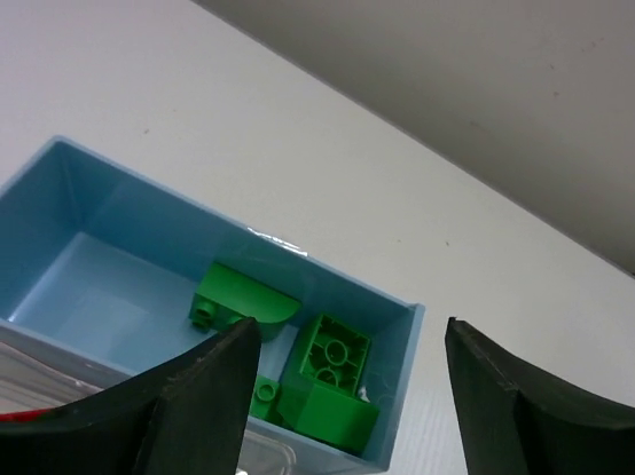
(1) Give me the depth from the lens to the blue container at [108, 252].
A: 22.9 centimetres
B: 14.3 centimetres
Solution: A: 22.9 centimetres
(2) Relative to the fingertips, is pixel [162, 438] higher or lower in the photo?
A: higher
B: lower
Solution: B: lower
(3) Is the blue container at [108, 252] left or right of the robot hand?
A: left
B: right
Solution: A: left
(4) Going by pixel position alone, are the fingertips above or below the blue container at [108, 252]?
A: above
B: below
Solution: B: below
